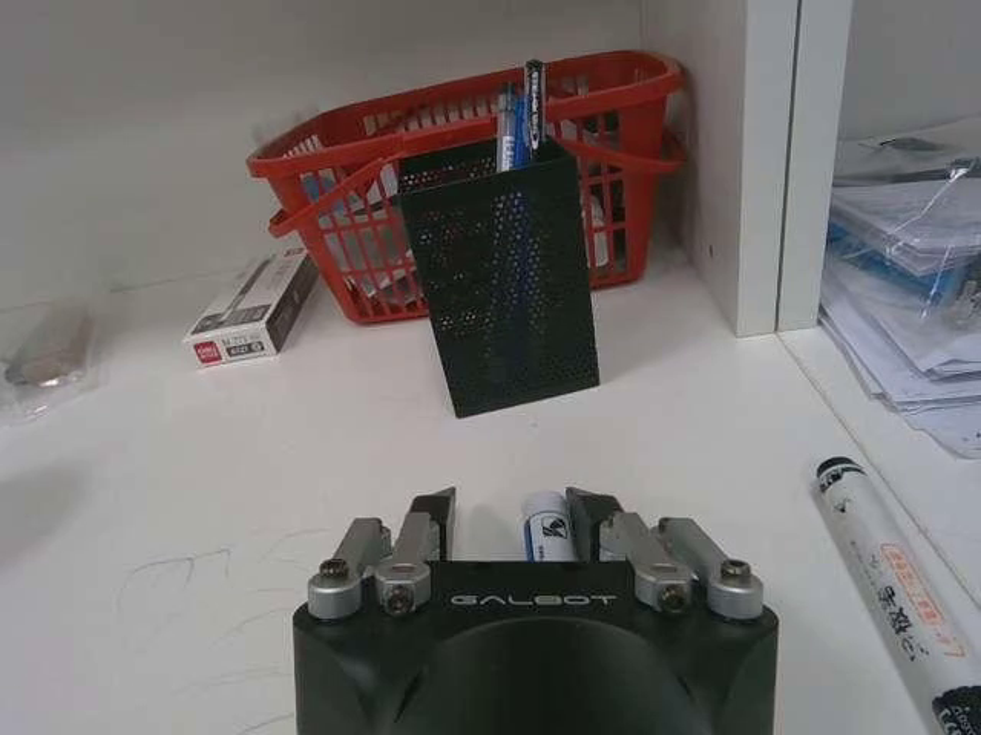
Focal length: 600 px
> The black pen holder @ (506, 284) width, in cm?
I'd estimate 7.0 cm.
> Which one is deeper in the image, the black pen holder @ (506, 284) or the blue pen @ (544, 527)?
The black pen holder sits farther back.
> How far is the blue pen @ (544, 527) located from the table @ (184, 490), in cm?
I'd say 18.2 cm.
